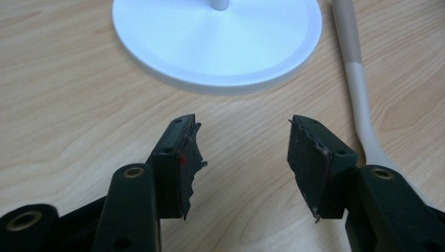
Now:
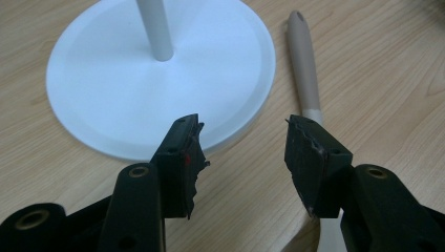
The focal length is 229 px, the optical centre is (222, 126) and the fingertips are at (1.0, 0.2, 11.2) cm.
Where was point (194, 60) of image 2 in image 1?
[247, 13]
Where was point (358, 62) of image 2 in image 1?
[395, 35]
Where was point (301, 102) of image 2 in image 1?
[346, 57]
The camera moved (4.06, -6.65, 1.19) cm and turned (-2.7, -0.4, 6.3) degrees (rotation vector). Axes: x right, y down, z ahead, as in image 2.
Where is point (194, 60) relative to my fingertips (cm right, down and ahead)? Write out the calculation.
In image 1: (247, 13)
Lens distortion: small
Without the rotation = (247, 13) rotated by (2.7, 0.4, -6.3) degrees = (236, -3)
Shift in y = -3 - 60 = -63 px
Pixels from centre = -3 - 126 = -129 px
Depth = (focal length * move down - pixels from centre * move ahead) / shift = (229 * (-6.65) - (-129) * 1.19) / (-63) = (-1522.85 - (-153.51)) / (-63) = -1369.34 / (-63) = 21.7 cm
Right of the camera = (x - centre x) * depth / focal length = (194 - 222) * 21.7 / 229 = -2.7 cm
Down from the camera = (y - centre y) * depth / focal length = (60 - 126) * 21.7 / 229 = -6.3 cm
From the fingertips = (right, down, depth) - fingertips = (-2.7, -6.3, 21.7) - (1.0, 0.2, 11.2) = (-3.7, -6.5, 10.5) cm
Between the fingers? no
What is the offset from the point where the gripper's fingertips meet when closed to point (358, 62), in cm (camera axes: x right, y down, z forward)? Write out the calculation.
In image 1: (395, 35)
Lens distortion: small
Without the rotation = (395, 35) rotated by (2.7, 0.4, -6.3) degrees = (389, 3)
Shift in y = 3 - 62 = -59 px
Pixels from centre = 3 - 126 = -123 px
Depth = (focal length * move down - pixels from centre * move ahead) / shift = (229 * (-6.65) - (-123) * 1.19) / (-59) = (-1522.85 - (-146.37)) / (-59) = -1376.48 / (-59) = 23.3 cm
Right of the camera = (x - centre x) * depth / focal length = (358 - 222) * 23.3 / 229 = 13.8 cm
Down from the camera = (y - centre y) * depth / focal length = (62 - 126) * 23.3 / 229 = -6.5 cm
From the fingertips = (right, down, depth) - fingertips = (13.8, -6.5, 23.3) - (1.0, 0.2, 11.2) = (12.8, -6.7, 12.1) cm
Between the fingers? no
